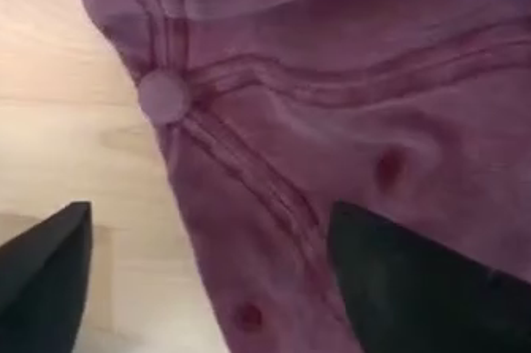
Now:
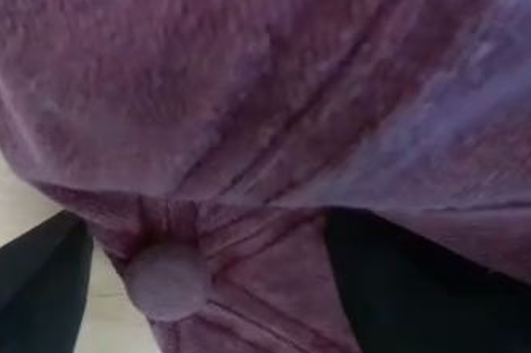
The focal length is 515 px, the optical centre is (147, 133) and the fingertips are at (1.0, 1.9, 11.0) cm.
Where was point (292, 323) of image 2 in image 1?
[253, 155]
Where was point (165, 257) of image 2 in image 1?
[161, 77]
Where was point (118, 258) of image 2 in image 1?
[135, 78]
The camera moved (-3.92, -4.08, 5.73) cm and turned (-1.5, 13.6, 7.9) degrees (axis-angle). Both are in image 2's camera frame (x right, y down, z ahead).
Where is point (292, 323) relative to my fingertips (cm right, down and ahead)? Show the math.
Same point in image 1: (253, 155)
Lens distortion: small
Corrected for the turn = (253, 155) rotated by (1.5, -13.6, -7.9) degrees = (131, 135)
Parallax in y = 135 - 323 = -188 px
Pixels from centre = 135 - 133 = 2 px
Depth = (focal length · move down - pixels from centre · move ahead) / parallax = (515 · (-4.08) - 2 · 5.73) / (-188) = (-2101.2 - 11.46) / (-188) = -2112.66 / (-188) = 11.2 cm
Right of the camera = (x - centre x) · depth / focal length = (292 - 147) · 11.2 / 515 = 3.2 cm
Down from the camera = (y - centre y) · depth / focal length = (323 - 133) · 11.2 / 515 = 4.1 cm
From the fingertips = (right, down, depth) - fingertips = (3.2, 4.1, 11.2) - (1.0, 1.9, 11.0) = (2.2, 2.2, 0.2) cm
Would closing now pinch that exact spot? no
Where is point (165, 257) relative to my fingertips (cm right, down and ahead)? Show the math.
Same point in image 1: (161, 77)
Lens distortion: small
Corrected for the turn = (161, 77) rotated by (1.5, -13.6, -7.9) degrees = (28, 69)
Parallax in y = 69 - 257 = -188 px
Pixels from centre = 69 - 133 = -64 px
Depth = (focal length · move down - pixels from centre · move ahead) / parallax = (515 · (-4.08) - (-64) · 5.73) / (-188) = (-2101.2 - (-366.72)) / (-188) = -1734.48 / (-188) = 9.2 cm
Right of the camera = (x - centre x) · depth / focal length = (165 - 147) · 9.2 / 515 = 0.3 cm
Down from the camera = (y - centre y) · depth / focal length = (257 - 133) · 9.2 / 515 = 2.2 cm
From the fingertips = (right, down, depth) - fingertips = (0.3, 2.2, 9.2) - (1.0, 1.9, 11.0) = (-0.7, 0.3, -1.8) cm
Would closing now pinch that exact spot? yes
